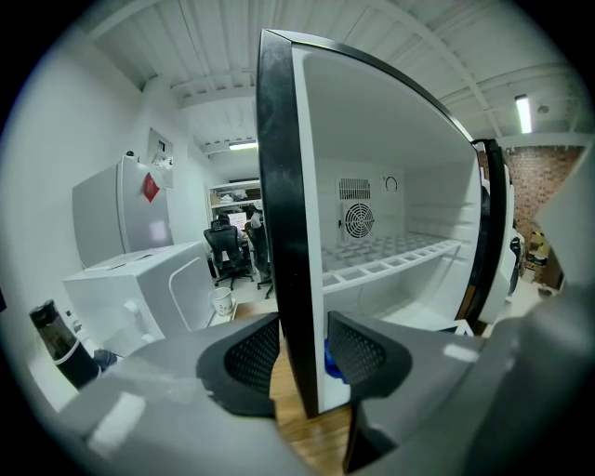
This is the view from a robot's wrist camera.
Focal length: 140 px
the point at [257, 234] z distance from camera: 159.7 centimetres
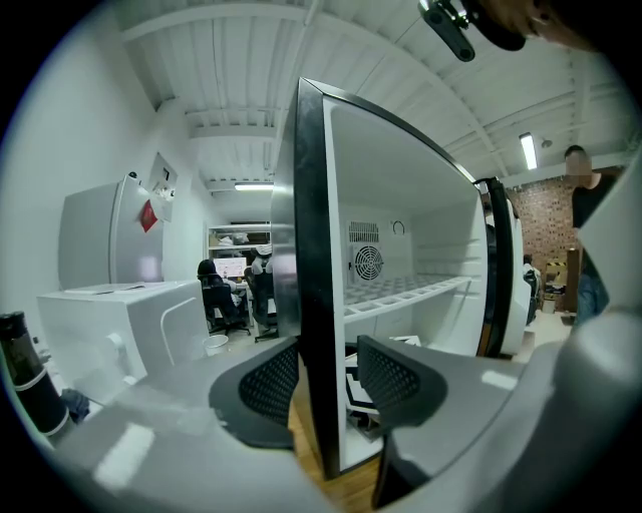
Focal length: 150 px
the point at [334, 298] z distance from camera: 9.1 centimetres
